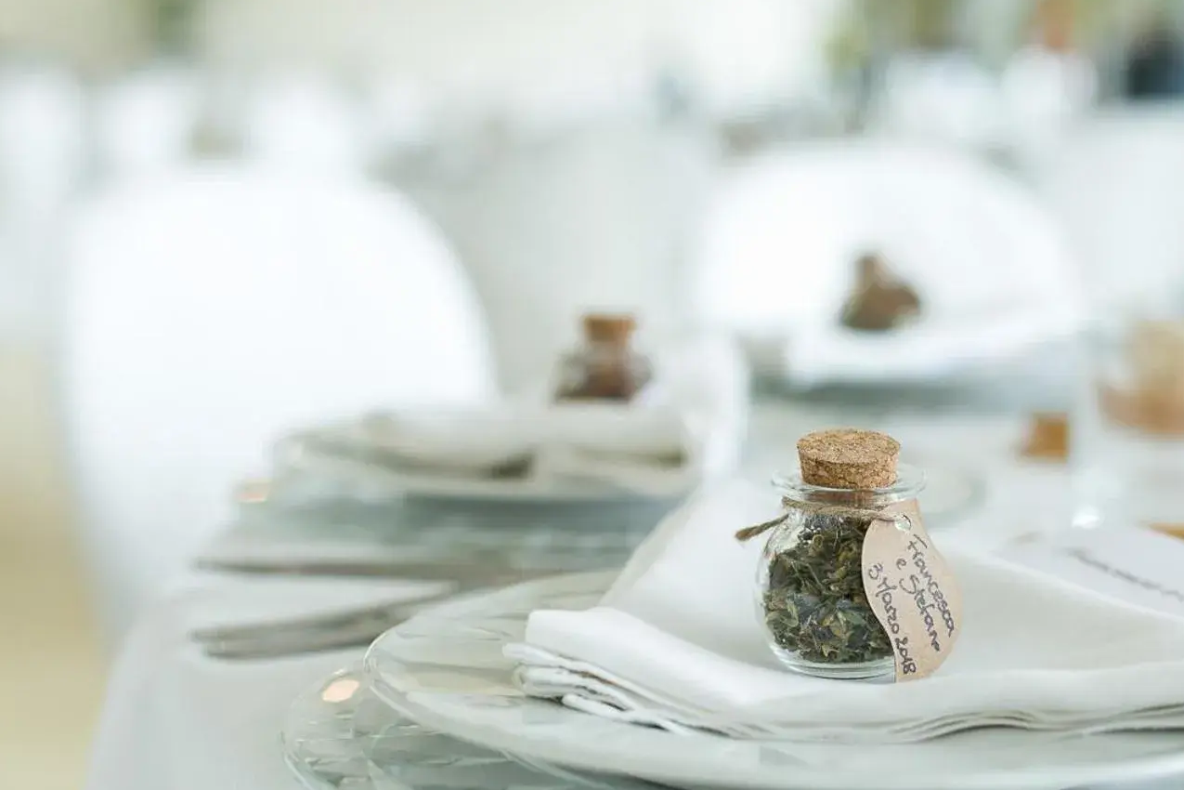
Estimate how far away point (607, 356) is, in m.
1.005
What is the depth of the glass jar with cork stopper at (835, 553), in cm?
54.7
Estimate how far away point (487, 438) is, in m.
0.902
